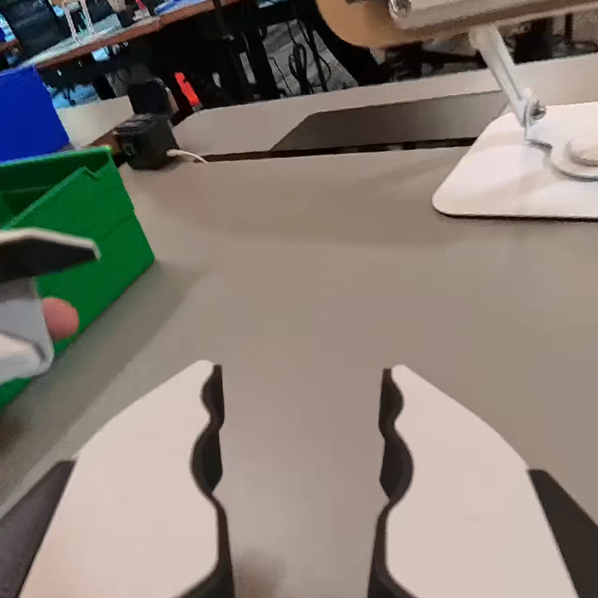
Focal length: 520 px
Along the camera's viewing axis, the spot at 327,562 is 21 centimetres out.
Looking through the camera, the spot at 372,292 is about 36 centimetres away.
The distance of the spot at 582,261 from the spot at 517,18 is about 13 centimetres.
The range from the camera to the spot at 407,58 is 249 centimetres.
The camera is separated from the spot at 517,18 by 30 centimetres.
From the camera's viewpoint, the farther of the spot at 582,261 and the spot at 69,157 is the spot at 69,157.
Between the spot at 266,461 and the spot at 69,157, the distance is 35 centimetres.
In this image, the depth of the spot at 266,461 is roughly 27 centimetres.
